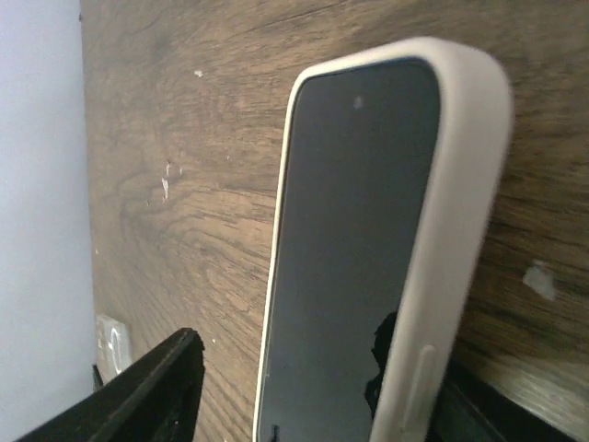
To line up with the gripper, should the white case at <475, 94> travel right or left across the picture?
left
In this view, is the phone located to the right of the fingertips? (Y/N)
Y
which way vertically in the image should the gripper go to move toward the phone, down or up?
up
